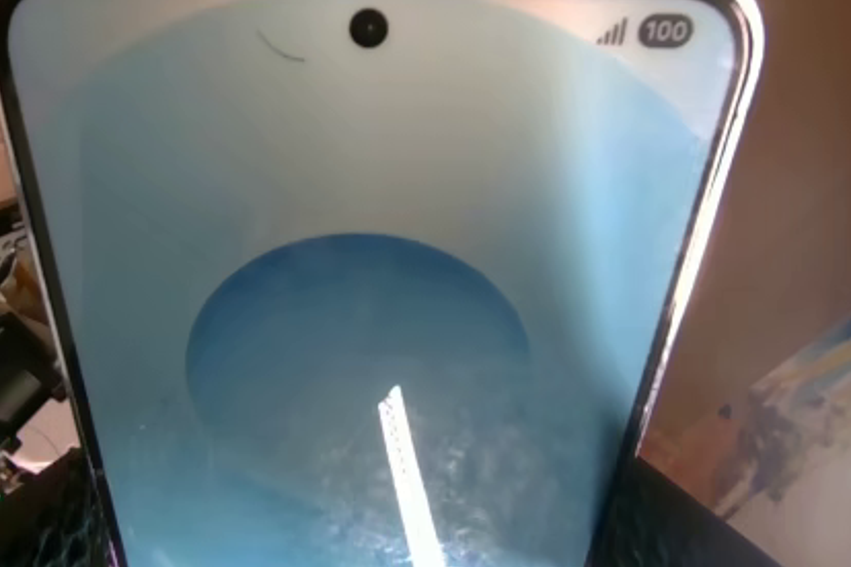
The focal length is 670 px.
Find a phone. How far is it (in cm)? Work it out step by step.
Location: (375, 161)
Edges: (46, 285), (691, 285)
Apparent span = 691 - 46 = 645 px
Physical span ≈ 7.1 cm
Depth = focal length * physical span / apparent span = 670 * 7.1 / 645 = 7.4 cm
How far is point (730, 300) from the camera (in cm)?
87.6
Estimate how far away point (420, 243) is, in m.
0.07
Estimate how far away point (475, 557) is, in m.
0.10
